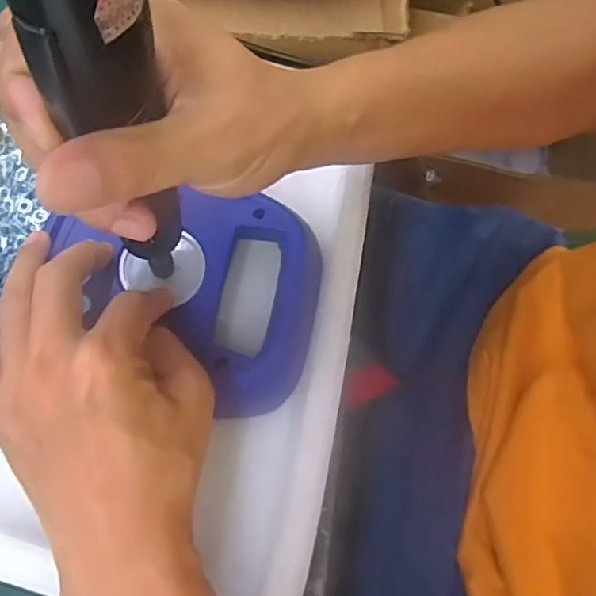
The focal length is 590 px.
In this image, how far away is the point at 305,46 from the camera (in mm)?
442

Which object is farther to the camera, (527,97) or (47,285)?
(527,97)

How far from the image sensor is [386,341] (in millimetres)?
665

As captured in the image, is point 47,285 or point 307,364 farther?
point 307,364

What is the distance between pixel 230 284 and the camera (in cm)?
39.8

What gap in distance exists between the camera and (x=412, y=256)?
0.655m

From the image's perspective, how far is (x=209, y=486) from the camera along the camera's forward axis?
14.14 inches

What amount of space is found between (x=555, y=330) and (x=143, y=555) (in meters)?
0.362

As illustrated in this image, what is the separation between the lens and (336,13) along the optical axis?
49.4 centimetres

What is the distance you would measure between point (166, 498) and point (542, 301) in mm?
360

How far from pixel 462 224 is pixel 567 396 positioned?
0.718 ft

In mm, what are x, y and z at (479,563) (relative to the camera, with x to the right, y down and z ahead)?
(122, 181, 477)

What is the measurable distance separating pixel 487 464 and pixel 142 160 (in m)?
0.397

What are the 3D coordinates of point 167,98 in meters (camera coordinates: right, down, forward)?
(-0.049, -0.076, 0.210)

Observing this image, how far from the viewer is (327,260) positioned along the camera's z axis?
39.2cm

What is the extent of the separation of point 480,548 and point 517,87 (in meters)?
0.324

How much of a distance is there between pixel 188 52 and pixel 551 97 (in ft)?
0.770

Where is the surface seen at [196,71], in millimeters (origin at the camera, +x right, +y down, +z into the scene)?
(-39, -86, 212)

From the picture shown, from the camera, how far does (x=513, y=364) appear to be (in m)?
0.513

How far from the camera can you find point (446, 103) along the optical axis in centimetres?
31.4
